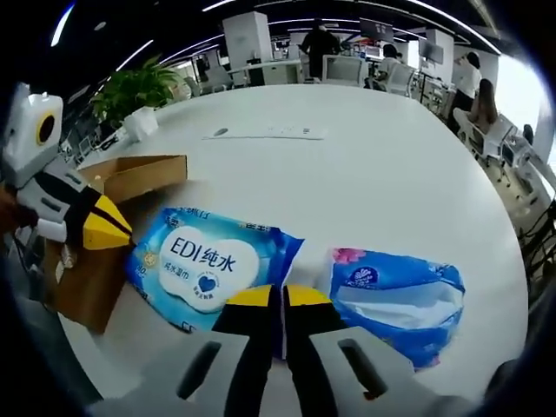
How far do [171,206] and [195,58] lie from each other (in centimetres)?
660.8

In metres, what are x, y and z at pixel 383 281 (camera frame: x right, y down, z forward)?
(0.070, 0.050, 0.100)

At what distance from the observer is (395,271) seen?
0.104 metres

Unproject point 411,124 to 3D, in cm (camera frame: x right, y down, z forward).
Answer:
(37.2, -22.8, 37.8)

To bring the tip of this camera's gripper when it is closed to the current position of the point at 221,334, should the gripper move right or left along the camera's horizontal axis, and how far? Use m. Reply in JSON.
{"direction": "left", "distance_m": 0.034}

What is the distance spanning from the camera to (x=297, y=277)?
0.547 feet

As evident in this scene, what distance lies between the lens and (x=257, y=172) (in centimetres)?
28.5

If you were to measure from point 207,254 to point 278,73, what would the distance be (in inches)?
124.63

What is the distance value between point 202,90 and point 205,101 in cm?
314.6

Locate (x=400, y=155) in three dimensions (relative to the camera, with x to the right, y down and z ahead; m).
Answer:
(0.227, -0.093, 0.281)

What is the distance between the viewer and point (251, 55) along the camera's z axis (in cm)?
392.4

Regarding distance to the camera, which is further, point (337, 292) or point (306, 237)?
point (306, 237)

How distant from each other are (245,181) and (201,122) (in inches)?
15.79

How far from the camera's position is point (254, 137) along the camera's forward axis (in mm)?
371

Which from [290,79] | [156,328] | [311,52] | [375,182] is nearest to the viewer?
[156,328]

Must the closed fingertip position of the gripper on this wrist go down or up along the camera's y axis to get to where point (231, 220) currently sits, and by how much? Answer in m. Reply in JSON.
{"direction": "up", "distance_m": 0.041}

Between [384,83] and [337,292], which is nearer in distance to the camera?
[337,292]

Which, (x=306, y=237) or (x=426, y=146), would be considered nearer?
(x=306, y=237)

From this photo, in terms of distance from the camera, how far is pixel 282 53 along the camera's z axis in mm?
4045

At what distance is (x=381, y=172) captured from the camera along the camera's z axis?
0.254m

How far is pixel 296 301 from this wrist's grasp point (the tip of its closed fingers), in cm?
4.1

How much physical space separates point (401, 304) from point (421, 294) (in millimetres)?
18

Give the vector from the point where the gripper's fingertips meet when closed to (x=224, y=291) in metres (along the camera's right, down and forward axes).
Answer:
(-0.055, 0.013, 0.002)

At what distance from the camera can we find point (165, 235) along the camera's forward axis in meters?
0.175

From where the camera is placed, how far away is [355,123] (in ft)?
1.247

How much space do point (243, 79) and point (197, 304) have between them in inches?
165.59

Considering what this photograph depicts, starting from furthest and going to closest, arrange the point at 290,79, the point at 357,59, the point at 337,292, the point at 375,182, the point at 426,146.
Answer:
the point at 290,79, the point at 357,59, the point at 426,146, the point at 375,182, the point at 337,292
